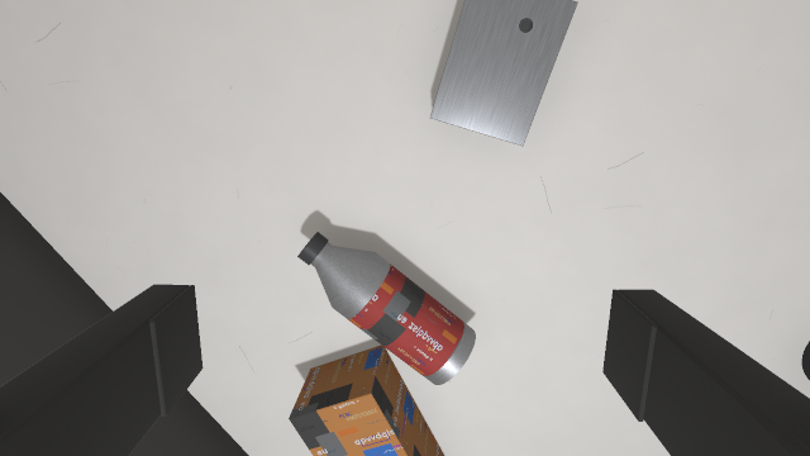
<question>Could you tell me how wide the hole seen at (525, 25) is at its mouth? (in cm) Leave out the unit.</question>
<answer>1.0</answer>
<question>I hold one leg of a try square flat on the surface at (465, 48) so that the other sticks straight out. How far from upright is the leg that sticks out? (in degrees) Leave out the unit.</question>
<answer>0</answer>
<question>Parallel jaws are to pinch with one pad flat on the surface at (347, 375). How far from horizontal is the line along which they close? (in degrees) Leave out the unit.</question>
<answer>0</answer>
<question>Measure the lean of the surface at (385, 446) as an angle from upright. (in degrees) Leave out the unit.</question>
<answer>90</answer>
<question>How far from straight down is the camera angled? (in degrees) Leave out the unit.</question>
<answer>23</answer>
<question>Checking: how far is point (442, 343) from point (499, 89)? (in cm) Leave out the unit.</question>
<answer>22.9</answer>
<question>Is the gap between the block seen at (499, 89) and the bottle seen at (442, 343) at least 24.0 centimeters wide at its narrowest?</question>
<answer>No</answer>
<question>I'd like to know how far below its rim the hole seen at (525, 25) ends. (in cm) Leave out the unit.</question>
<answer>1.9</answer>
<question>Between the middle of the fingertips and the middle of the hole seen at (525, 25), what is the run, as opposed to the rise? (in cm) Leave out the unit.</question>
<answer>8.8</answer>
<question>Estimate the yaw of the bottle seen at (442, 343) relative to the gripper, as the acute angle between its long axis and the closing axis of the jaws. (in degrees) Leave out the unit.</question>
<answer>39</answer>
